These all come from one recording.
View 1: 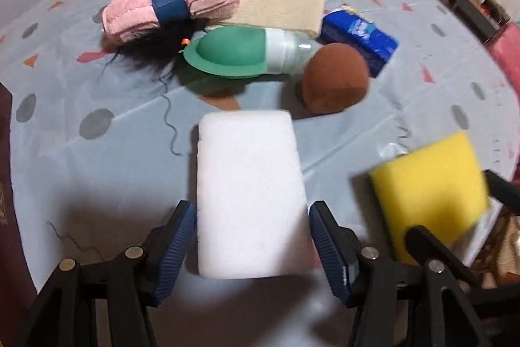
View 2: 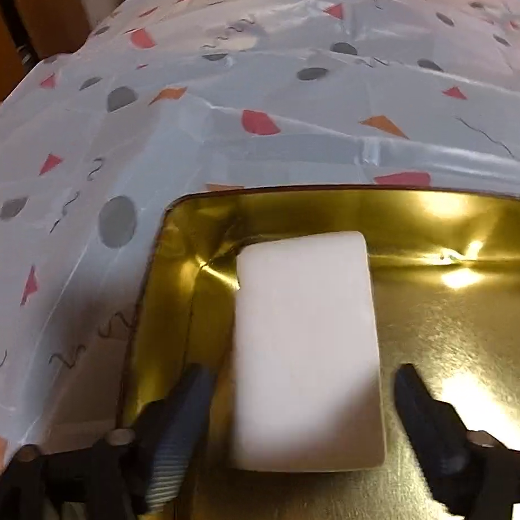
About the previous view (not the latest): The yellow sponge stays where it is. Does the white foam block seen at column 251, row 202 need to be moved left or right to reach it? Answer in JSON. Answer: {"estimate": "right"}
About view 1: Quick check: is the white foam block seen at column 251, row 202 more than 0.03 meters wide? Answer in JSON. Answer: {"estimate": true}
